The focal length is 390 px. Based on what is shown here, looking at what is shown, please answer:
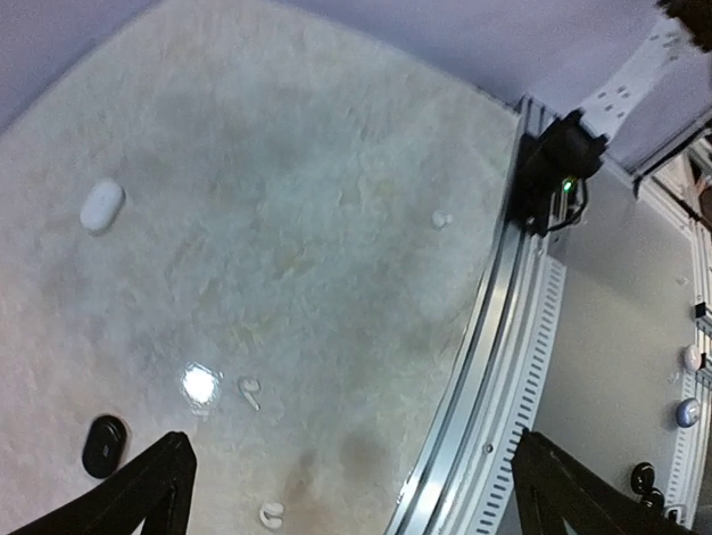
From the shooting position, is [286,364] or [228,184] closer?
[286,364]

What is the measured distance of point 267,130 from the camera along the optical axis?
0.481m

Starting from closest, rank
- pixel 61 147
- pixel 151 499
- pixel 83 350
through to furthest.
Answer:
pixel 151 499 < pixel 83 350 < pixel 61 147

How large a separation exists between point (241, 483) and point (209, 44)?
2.017ft

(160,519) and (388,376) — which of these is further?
(388,376)

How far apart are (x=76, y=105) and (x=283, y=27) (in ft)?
1.199

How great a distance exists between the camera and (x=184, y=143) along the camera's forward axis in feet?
1.464

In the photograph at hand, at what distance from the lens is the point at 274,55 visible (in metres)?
0.541

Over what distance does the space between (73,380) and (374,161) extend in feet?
1.471

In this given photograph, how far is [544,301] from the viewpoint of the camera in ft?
1.564

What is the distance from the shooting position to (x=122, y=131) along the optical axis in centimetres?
43.3

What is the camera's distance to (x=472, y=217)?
1.640 ft

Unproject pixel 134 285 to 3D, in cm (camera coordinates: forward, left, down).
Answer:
(37.0, 23.7, 2.0)

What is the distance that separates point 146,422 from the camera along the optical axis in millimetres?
322

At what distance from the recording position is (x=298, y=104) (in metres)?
0.509

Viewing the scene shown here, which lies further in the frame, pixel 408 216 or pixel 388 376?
pixel 408 216

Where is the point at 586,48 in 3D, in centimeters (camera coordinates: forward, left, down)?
(50.2, -39.1, -36.7)

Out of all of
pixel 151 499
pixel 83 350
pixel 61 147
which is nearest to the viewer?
pixel 151 499

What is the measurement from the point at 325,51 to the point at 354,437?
0.565 metres

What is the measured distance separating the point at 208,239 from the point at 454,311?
292 millimetres

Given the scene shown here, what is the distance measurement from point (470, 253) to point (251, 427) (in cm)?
32.8

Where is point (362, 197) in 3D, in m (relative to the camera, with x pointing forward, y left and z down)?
(0.472, -0.008, -0.086)

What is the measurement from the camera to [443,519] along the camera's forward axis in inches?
13.67
